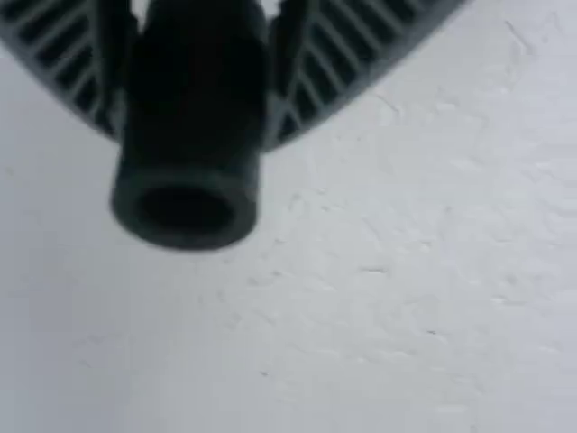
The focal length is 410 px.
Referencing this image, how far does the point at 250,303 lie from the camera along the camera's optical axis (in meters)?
0.257

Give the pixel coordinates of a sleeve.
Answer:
(187, 170)

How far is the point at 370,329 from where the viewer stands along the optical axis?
0.801 feet

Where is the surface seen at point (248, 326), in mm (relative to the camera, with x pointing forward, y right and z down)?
(254, -22, 72)

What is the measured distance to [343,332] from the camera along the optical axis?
246 mm

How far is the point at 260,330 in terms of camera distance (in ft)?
0.826

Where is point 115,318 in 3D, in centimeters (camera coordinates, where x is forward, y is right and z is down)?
(26.4, -10.7, 7.0)

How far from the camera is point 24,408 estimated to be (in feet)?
0.834

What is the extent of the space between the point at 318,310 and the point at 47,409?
0.178 meters

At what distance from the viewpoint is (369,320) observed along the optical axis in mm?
246

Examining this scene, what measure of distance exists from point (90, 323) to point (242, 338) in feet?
0.329

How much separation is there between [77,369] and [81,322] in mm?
28

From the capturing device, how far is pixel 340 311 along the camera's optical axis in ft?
0.818

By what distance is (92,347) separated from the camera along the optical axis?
0.260 m
